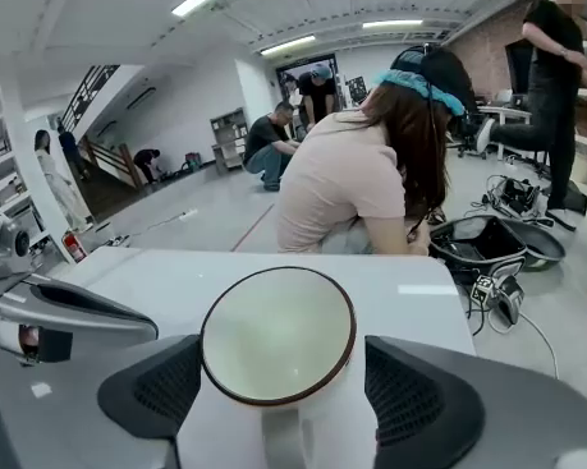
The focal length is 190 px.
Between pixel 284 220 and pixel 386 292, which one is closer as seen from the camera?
pixel 386 292

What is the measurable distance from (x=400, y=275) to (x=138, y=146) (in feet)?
21.84

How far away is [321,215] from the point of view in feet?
1.62

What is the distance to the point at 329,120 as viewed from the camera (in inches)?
18.31

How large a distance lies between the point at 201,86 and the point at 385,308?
5051 mm

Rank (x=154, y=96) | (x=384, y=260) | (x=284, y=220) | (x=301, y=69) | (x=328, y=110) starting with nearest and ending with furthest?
(x=384, y=260)
(x=284, y=220)
(x=328, y=110)
(x=154, y=96)
(x=301, y=69)

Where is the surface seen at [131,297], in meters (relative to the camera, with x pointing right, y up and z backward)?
(-0.286, -0.110, -0.265)

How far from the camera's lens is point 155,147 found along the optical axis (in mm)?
4312

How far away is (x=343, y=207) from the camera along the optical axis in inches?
18.19

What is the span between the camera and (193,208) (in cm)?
219.3

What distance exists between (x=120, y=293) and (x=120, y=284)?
41 mm

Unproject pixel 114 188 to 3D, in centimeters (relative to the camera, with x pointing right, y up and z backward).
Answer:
(-440.3, 120.6, -362.6)

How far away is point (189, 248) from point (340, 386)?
1427 mm

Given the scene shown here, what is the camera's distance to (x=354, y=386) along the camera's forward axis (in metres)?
0.12

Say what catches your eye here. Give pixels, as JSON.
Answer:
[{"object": "white mug", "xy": [279, 339]}]

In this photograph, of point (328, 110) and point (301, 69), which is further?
point (301, 69)

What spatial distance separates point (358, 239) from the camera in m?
0.52

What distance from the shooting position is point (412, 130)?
1.236ft
